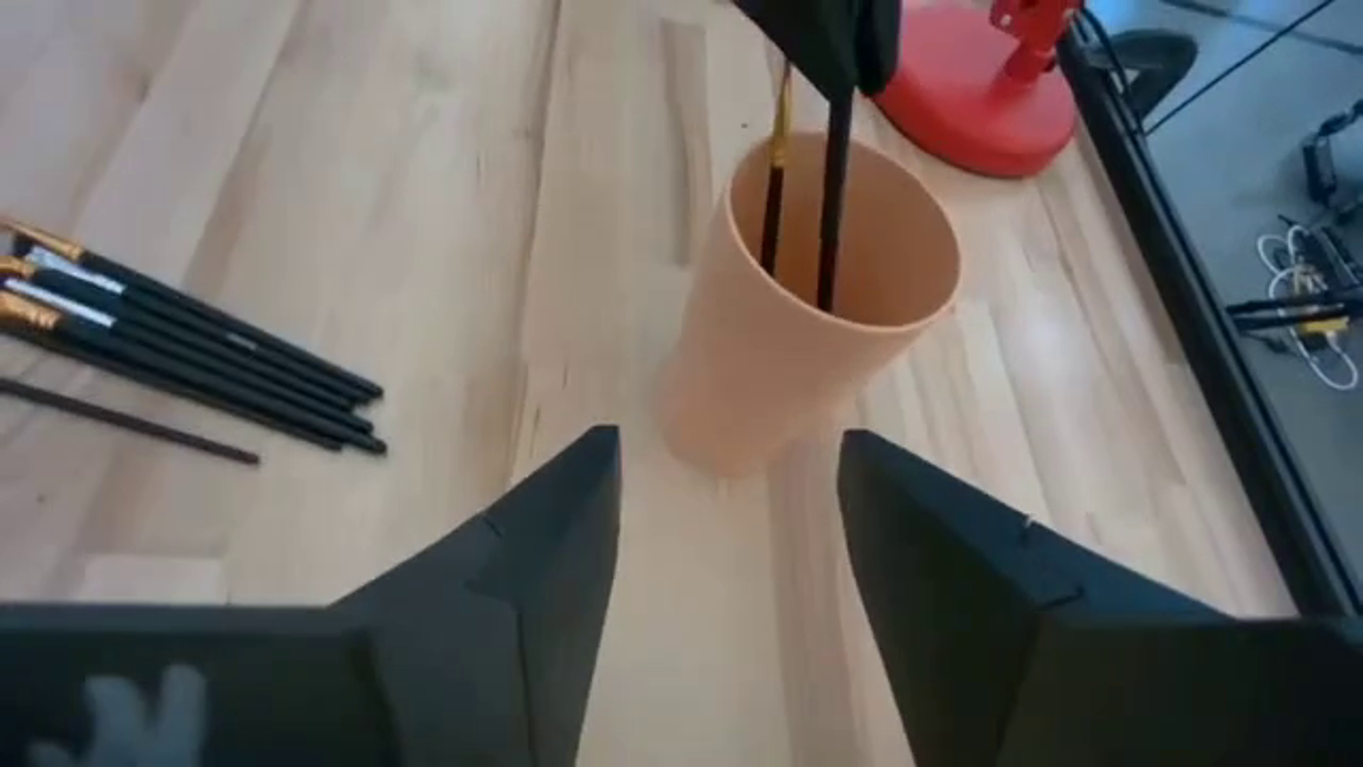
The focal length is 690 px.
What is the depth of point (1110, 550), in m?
0.330
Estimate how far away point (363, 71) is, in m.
0.361
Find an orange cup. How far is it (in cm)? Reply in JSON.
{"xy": [774, 361], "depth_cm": 21.2}
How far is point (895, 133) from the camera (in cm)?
44.6
